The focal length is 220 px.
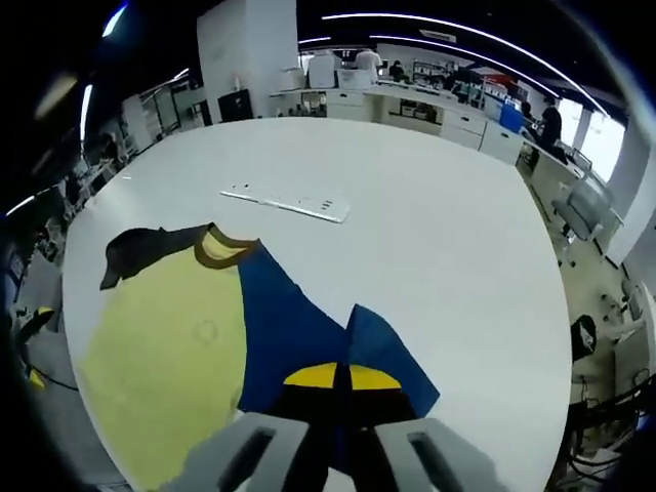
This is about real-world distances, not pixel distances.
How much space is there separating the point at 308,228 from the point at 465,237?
261 millimetres

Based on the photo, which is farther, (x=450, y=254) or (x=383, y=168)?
(x=383, y=168)

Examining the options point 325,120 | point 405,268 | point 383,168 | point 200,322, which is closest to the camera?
point 200,322

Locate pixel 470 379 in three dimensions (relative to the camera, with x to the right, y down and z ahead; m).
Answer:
(0.148, 0.129, 0.181)

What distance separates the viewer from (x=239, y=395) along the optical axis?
17.3 centimetres

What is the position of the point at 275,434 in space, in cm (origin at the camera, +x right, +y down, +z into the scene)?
(-1.9, 5.3, 5.0)

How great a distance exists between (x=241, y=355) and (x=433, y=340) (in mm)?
211

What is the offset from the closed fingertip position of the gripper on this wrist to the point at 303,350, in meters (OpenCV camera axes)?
(-0.046, 0.034, 0.081)

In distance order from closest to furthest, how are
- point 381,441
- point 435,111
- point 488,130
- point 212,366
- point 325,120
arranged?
point 381,441 < point 212,366 < point 325,120 < point 488,130 < point 435,111

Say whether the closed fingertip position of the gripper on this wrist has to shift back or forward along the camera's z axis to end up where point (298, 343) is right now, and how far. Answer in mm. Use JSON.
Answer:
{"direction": "forward", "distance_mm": 85}

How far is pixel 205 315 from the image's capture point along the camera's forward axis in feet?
0.756

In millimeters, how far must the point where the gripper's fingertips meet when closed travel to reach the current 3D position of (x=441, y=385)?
133

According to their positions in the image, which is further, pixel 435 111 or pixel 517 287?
pixel 435 111

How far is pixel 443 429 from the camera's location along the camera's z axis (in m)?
0.048

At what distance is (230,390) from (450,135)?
2.196m

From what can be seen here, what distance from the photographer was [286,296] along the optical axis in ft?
0.812

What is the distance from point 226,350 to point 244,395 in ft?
0.184

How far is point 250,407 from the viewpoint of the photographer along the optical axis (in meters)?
0.166

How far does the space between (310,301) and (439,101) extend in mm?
2385

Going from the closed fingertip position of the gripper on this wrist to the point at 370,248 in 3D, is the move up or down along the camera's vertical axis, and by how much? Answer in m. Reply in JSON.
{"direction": "up", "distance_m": 0.076}

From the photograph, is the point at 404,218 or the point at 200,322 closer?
the point at 200,322

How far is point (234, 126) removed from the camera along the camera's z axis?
0.827 m

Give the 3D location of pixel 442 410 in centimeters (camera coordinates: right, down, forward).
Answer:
(10.7, 15.0, 16.4)

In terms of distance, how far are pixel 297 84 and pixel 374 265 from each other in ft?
8.076

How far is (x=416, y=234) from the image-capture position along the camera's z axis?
1.045 feet

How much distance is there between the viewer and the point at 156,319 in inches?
8.76

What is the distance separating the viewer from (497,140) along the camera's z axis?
1.314 m
